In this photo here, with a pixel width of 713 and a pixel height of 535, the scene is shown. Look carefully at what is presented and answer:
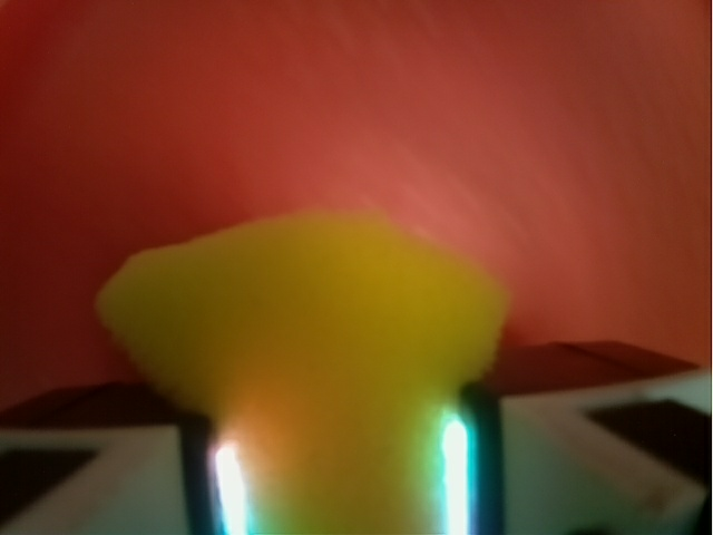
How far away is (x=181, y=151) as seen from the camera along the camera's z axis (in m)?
0.07

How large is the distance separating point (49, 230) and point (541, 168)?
0.10 meters

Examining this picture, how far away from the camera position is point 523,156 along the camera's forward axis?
0.260 feet

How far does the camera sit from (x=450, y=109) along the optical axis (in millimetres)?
77

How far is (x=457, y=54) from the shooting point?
77 millimetres

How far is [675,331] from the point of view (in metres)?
0.09

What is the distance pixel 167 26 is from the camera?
6.9cm

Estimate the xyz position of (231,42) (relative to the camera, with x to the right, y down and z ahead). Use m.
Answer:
(-0.021, -0.046, 0.071)

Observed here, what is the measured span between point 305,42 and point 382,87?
0.059 ft

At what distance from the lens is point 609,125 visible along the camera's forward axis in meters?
0.08

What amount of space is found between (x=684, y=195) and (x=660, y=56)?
0.04m

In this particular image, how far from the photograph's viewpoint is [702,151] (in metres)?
0.09

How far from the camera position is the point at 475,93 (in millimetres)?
77

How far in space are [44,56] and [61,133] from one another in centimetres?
1.7

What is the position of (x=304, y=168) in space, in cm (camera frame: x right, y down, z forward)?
(-0.7, -2.1, 7.4)

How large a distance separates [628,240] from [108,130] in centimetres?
11.7

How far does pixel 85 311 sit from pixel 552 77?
0.368ft

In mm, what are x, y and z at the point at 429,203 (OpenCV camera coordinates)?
(19, -15, 78)
